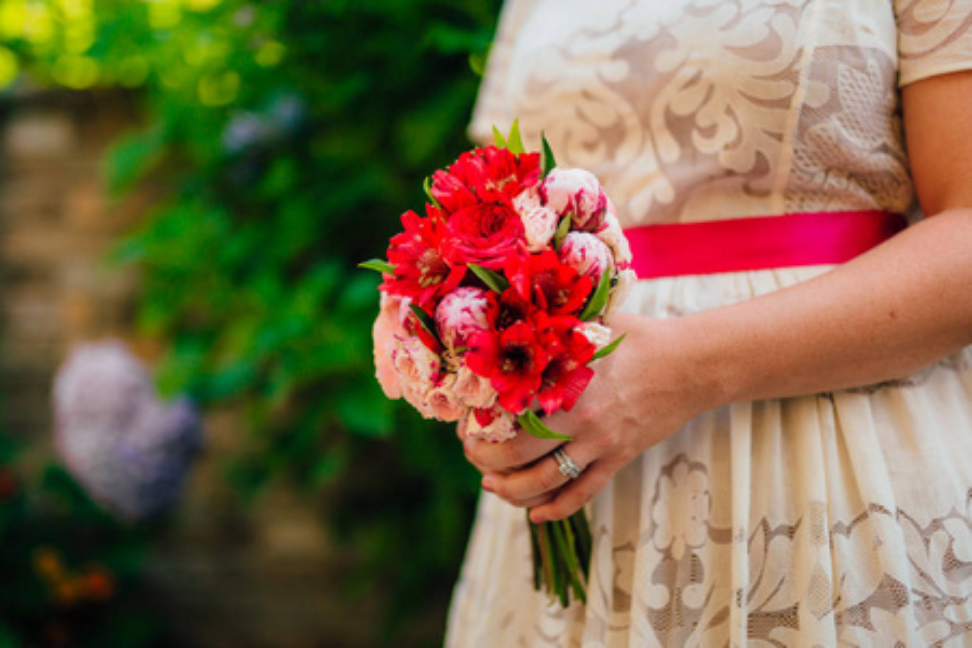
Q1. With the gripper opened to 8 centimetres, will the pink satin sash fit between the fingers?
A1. Yes.

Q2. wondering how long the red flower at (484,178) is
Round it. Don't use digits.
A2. Seven centimetres.

